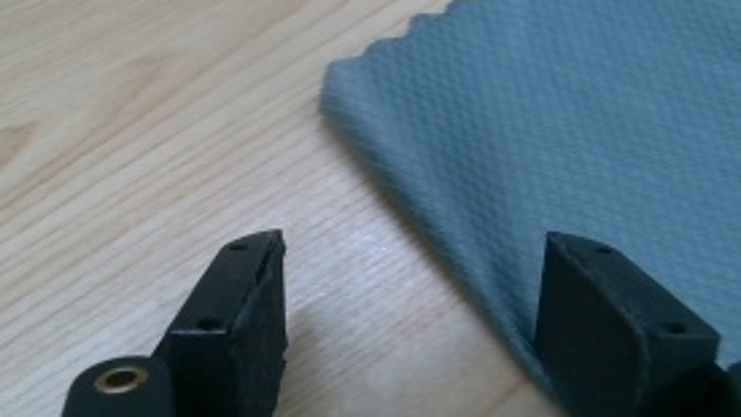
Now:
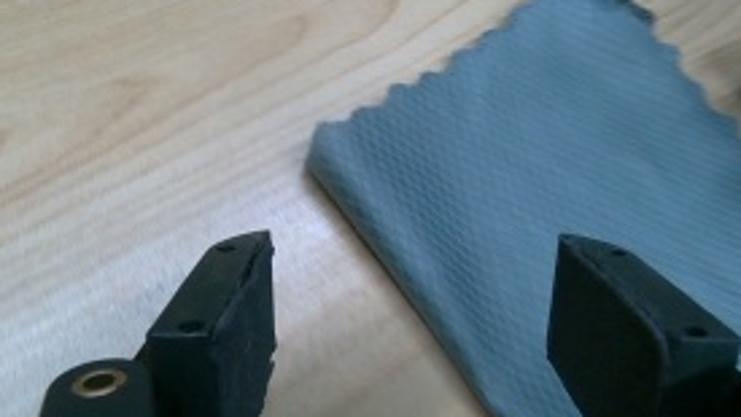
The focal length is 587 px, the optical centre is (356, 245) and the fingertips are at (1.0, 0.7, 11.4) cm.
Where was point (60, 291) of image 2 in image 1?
[82, 267]
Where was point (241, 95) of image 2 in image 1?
[254, 57]
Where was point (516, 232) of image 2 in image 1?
[566, 162]
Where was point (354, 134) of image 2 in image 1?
[368, 70]
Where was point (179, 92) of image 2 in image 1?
[193, 63]
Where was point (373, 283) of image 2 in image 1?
[392, 233]
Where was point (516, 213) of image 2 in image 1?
[565, 141]
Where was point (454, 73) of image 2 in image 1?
out of view
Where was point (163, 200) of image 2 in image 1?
[177, 169]
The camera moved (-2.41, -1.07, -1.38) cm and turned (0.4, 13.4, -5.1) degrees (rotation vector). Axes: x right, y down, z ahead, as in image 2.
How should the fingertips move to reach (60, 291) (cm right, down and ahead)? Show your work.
Same point in image 1: (82, 267)
Lens distortion: small
Without the rotation = (82, 267) rotated by (-0.4, -13.4, 5.1) degrees = (-111, 240)
Disparity in x = -111 - 60 = -171 px
Pixels from centre = -111 - 356 = -467 px
Depth = (focal length · move right - pixels from centre · move ahead) / disparity = (587 · (-2.41) - (-467) · (-1.38)) / (-171) = (-1414.67 - 644.46) / (-171) = -2059.13 / (-171) = 12.0 cm
Right of the camera = (x - centre x) · depth / focal length = (60 - 356) · 12.0 / 587 = -6.1 cm
Down from the camera = (y - centre y) · depth / focal length = (291 - 245) · 12.0 / 587 = 0.9 cm
Offset = (right, down, depth) - fingertips = (-6.1, 0.9, 12.0) - (1.0, 0.7, 11.4) = (-7.1, 0.2, 0.6) cm
Between the fingers? no
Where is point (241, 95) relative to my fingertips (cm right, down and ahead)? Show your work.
Same point in image 1: (254, 57)
Lens distortion: small
Without the rotation = (254, 57) rotated by (-0.4, -13.4, 5.1) degrees = (123, 34)
Disparity in x = 123 - 241 = -118 px
Pixels from centre = 123 - 356 = -233 px
Depth = (focal length · move right - pixels from centre · move ahead) / disparity = (587 · (-2.41) - (-233) · (-1.38)) / (-118) = (-1414.67 - 321.54) / (-118) = -1736.21 / (-118) = 14.7 cm
Right of the camera = (x - centre x) · depth / focal length = (241 - 356) · 14.7 / 587 = -2.9 cm
Down from the camera = (y - centre y) · depth / focal length = (95 - 245) · 14.7 / 587 = -3.8 cm
Offset = (right, down, depth) - fingertips = (-2.9, -3.8, 14.7) - (1.0, 0.7, 11.4) = (-3.9, -4.5, 3.3) cm
Between the fingers? no
